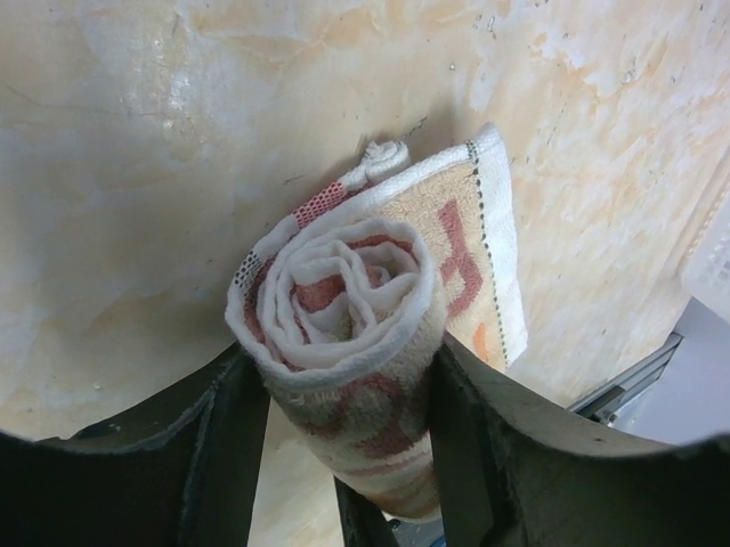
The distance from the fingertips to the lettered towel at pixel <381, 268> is 3.2cm.
